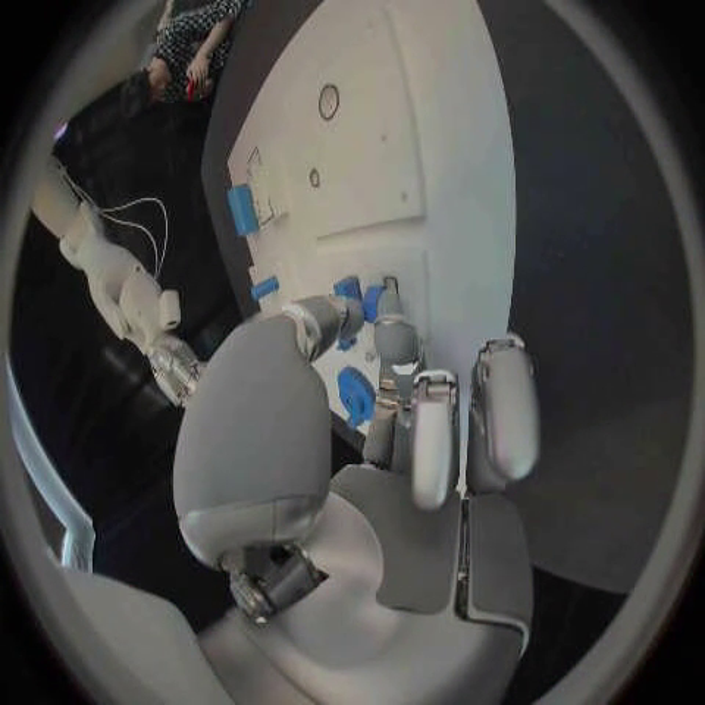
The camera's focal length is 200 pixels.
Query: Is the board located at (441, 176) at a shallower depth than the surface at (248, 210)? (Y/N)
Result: Y.
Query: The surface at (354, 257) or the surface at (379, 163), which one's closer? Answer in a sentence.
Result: The surface at (379, 163) sits closer.
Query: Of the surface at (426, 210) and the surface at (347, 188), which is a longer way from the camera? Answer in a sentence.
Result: The surface at (347, 188) is further.
